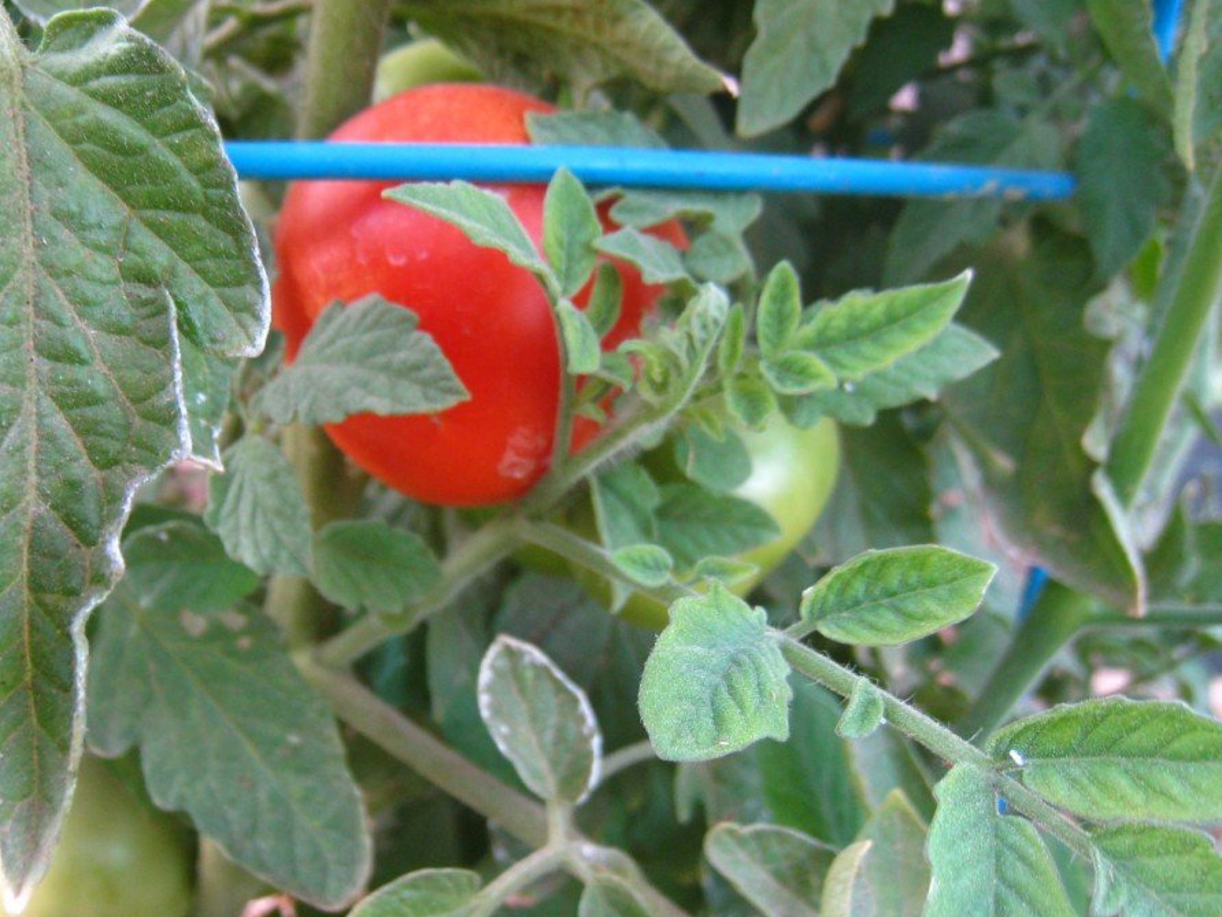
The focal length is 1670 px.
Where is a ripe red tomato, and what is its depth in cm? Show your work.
Position in the image: (441, 302)
Edges: (387, 102), (497, 499)
Span in pixels = √((497 − 387)² + (499 − 102)²) = 412 px
Actual span ≈ 7.0 cm
Depth = focal length × actual span / span in pixels = 1670 × 7.0 / 412 = 28.4 cm
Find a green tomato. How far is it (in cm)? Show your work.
Position in the image: (767, 485)
Edges: (600, 601), (836, 450)
Span in pixels = √((836 − 600)² + (601 − 450)²) = 280 px
Actual span ≈ 5.3 cm
Depth = focal length × actual span / span in pixels = 1670 × 5.3 / 280 = 31.6 cm
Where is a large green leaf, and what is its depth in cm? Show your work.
Position in the image: (41, 344)
Edges: (34, 877), (60, 15)
Span in pixels = √((60 − 34)² + (877 − 15)²) = 862 px
Actual span ≈ 10.9 cm
Depth = focal length × actual span / span in pixels = 1670 × 10.9 / 862 = 21.1 cm
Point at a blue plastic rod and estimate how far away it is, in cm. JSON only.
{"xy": [589, 172], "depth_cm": 27.7}
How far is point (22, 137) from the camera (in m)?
0.22
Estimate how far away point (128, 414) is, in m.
0.21
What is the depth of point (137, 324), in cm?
21.3
